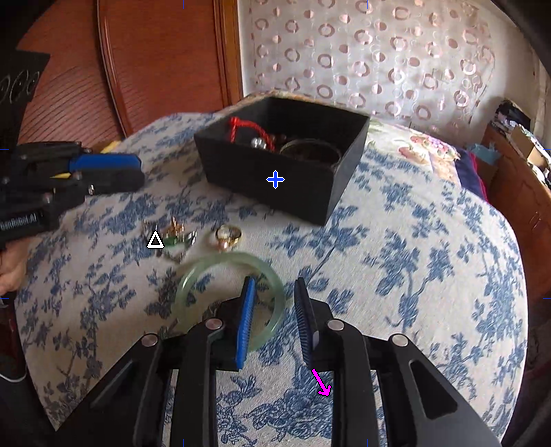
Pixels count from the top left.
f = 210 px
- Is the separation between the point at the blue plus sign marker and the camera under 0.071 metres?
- No
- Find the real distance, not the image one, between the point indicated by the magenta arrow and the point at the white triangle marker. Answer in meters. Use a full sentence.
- The point indicated by the magenta arrow and the point at the white triangle marker sit about 0.174 metres from each other.
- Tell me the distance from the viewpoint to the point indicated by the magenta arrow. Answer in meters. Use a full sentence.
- The distance between the lens and the point indicated by the magenta arrow is 0.090 metres.
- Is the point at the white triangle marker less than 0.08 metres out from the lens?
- No
